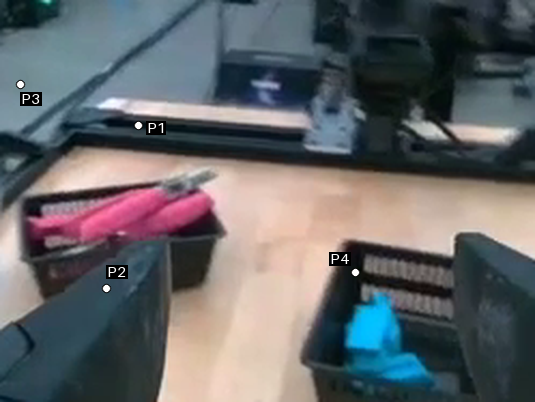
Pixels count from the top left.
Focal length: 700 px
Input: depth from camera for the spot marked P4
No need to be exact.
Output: 57 centimetres
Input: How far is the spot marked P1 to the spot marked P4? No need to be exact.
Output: 45 centimetres
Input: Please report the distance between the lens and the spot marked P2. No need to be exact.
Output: 9 centimetres
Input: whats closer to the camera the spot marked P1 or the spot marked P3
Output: The spot marked P1
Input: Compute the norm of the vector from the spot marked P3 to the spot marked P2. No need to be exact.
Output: 392 centimetres
